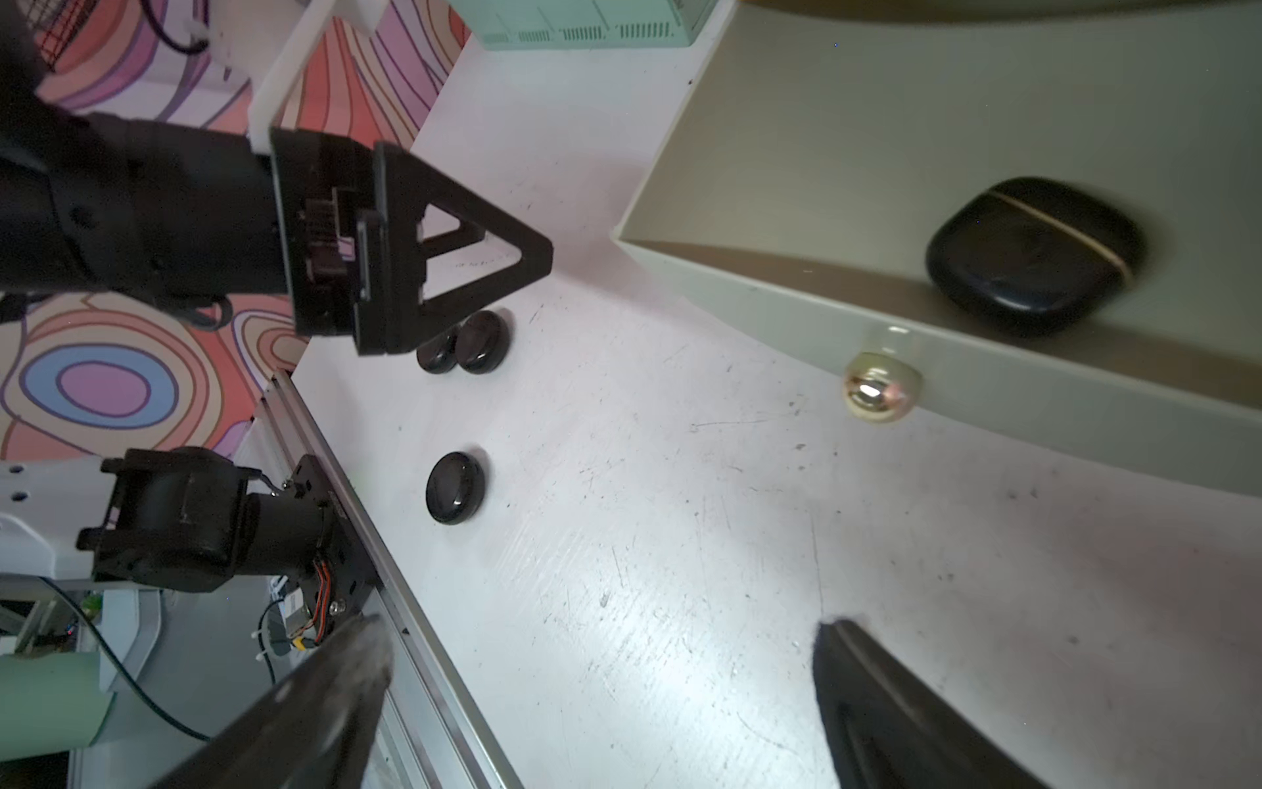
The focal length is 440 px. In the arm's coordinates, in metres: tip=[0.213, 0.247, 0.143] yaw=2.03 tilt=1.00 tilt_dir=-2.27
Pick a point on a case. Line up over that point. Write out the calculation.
Case: at (1030, 257)
Spot straight below the gripper: (769, 624)
Gap right in the image ≈ 0.116 m
Gap up in the image ≈ 0.112 m
Image right, in the arm's axes = (cos(yaw), sin(yaw)) = (cos(2.03), sin(2.03)) = (-0.443, 0.896)
Image up, in the arm's axes = (-sin(yaw), cos(yaw)) = (-0.896, -0.443)
Move = gap right × image right + gap up × image up = 0.116 × (-0.443, 0.896) + 0.112 × (-0.896, -0.443) = (-0.152, 0.054) m
Target = tip + move = (0.213, 0.247) + (-0.152, 0.054) = (0.061, 0.301) m
Distance to move = √((-0.152)² + 0.054²) = 0.161 m
Lined up before the move (within 0.02 m)? 0.161 ≥ 0.02, so no
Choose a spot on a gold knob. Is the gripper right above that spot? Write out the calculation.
Gold knob: at (881, 393)
Spot straight below the gripper: (769, 624)
Gap right in the image ≈ 0.061 m
Gap up in the image ≈ 0.068 m
Image right, in the arm's axes = (cos(yaw), sin(yaw)) = (cos(2.03), sin(2.03)) = (-0.443, 0.896)
Image up, in the arm's axes = (-sin(yaw), cos(yaw)) = (-0.896, -0.443)
Move = gap right × image right + gap up × image up = 0.061 × (-0.443, 0.896) + 0.068 × (-0.896, -0.443) = (-0.088, 0.025) m
Target = tip + move = (0.213, 0.247) + (-0.088, 0.025) = (0.125, 0.272) m
Distance to move = √((-0.088)² + 0.025²) = 0.091 m
Lined up (within 0.02 m)? 0.091 ≥ 0.02, so no
